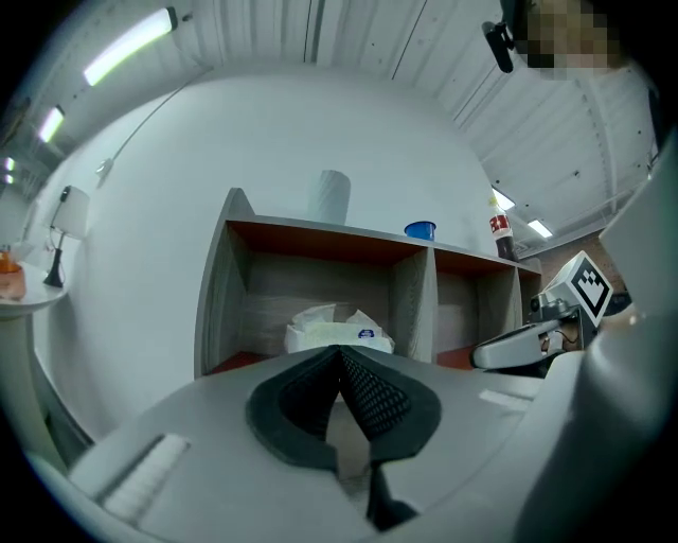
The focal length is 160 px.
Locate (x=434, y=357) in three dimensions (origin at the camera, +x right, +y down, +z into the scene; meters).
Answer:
(0.140, 0.130, 0.195)

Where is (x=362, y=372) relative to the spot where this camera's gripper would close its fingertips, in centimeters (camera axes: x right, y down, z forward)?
(0.5, 0.5, -3.0)

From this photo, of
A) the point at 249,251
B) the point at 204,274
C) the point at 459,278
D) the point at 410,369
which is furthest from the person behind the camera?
the point at 459,278

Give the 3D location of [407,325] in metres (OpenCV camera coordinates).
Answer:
(0.121, 0.100, 0.262)

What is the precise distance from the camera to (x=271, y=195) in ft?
1.151

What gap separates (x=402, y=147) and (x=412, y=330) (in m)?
0.617

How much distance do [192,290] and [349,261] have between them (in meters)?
0.348

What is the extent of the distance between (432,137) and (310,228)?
84.9 centimetres

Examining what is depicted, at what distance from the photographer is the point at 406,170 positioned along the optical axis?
457mm

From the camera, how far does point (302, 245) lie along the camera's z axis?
0.263 m

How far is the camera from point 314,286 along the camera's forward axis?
0.316 m

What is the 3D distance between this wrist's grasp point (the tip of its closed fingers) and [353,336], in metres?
0.118

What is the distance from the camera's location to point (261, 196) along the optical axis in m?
0.345

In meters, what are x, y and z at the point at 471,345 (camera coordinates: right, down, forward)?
(0.379, 0.218, 0.351)

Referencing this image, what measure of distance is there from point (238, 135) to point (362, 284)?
2.014ft

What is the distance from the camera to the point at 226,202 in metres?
0.193

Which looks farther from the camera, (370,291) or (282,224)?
(370,291)

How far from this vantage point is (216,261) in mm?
179

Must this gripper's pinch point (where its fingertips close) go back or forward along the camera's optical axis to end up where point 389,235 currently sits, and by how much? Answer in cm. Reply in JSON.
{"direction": "forward", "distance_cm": 11.3}

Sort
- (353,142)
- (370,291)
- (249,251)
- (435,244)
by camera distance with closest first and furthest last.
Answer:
(435,244) → (249,251) → (370,291) → (353,142)

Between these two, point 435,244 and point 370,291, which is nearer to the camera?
point 435,244

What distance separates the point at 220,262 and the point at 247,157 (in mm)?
375

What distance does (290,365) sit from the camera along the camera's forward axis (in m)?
0.074

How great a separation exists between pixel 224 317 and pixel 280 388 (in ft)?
0.688

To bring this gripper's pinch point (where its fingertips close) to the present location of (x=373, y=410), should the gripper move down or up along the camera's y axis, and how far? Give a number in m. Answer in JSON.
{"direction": "down", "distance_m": 0.024}

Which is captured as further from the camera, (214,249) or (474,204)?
(474,204)

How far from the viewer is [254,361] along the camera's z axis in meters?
0.228
